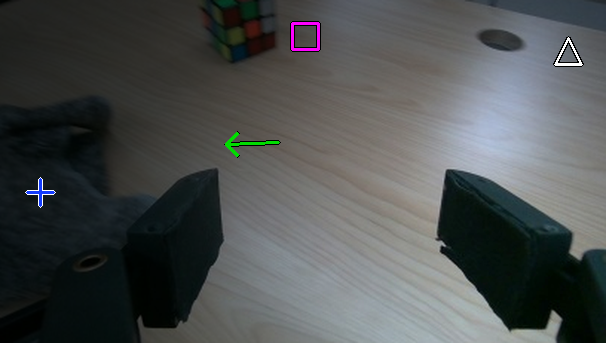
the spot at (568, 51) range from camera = 34.7 centimetres.
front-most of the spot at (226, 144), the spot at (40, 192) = The spot at (40, 192).
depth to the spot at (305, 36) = 36.0 centimetres.
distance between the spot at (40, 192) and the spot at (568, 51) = 49.3 centimetres.
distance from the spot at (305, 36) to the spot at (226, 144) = 18.1 centimetres.
